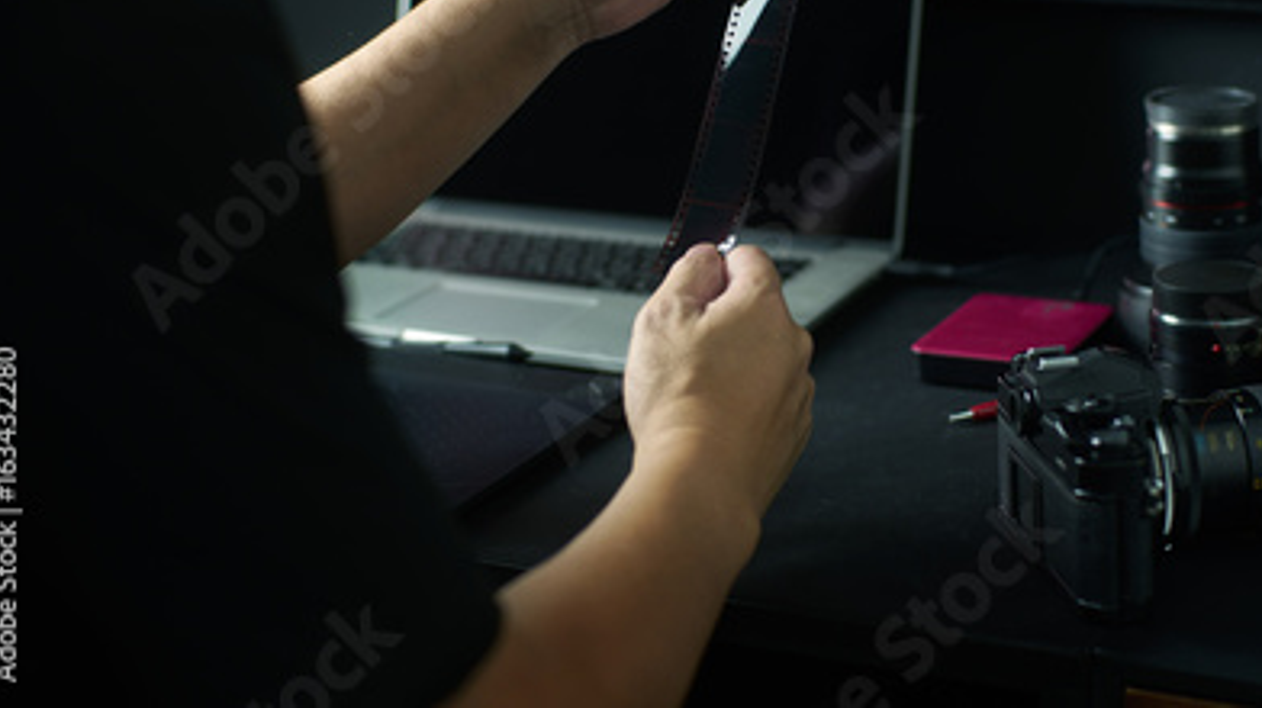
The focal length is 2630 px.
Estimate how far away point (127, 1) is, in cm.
96.4
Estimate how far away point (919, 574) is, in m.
1.23
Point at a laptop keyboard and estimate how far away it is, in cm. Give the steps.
Pixel: (532, 255)
Opposite edges: (365, 255), (793, 275)
Apparent size = √((793 - 365)² + (275 - 255)²) = 428 px
Actual size ≈ 26.7 cm
Depth = focal length · actual size / apparent size = 2630 · 26.7 / 428 = 164.1 cm
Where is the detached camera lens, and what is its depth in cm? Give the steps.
Pixel: (1202, 175)
Opposite edges: (1196, 259), (1205, 88)
Apparent size = √((1205 - 1196)² + (259 - 88)²) = 171 px
Actual size ≈ 9.3 cm
Depth = focal length · actual size / apparent size = 2630 · 9.3 / 171 = 143.0 cm
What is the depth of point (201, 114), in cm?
97.2
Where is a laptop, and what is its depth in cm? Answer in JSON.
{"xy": [648, 130], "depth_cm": 165.5}
